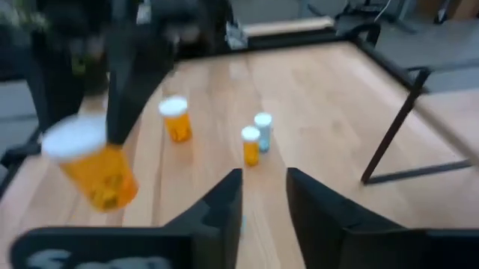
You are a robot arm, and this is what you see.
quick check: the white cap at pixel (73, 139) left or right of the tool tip Left.
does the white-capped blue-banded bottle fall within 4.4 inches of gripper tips No.
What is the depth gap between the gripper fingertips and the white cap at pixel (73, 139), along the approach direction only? 2.0 inches.
